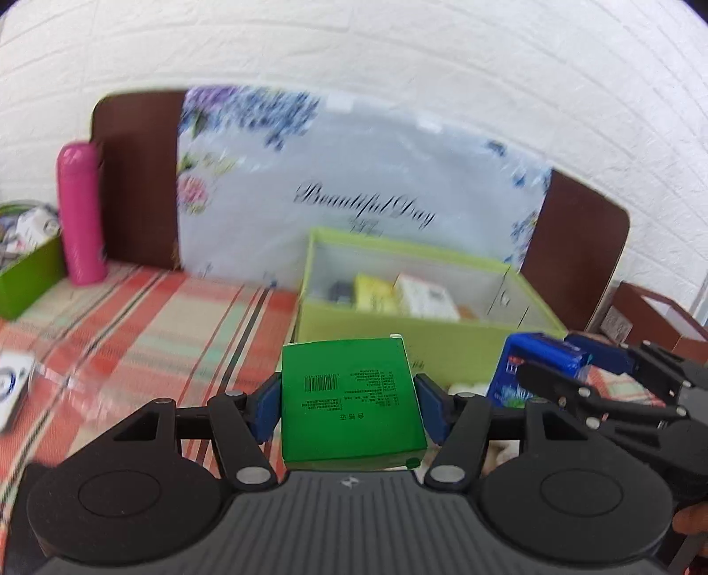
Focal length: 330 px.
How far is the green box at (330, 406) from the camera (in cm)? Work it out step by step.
Real size ≈ 5.5 cm
Endpoints: (281, 410), (417, 400)
Apparent size = √((417 − 281)² + (410 − 400)²) = 136 px
Distance from the camera = focal length × real size / apparent size = 330 × 5.5 / 136 = 13.3 cm
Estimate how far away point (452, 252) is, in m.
0.41
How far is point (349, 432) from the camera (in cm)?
11.9
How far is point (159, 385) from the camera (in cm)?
25.5
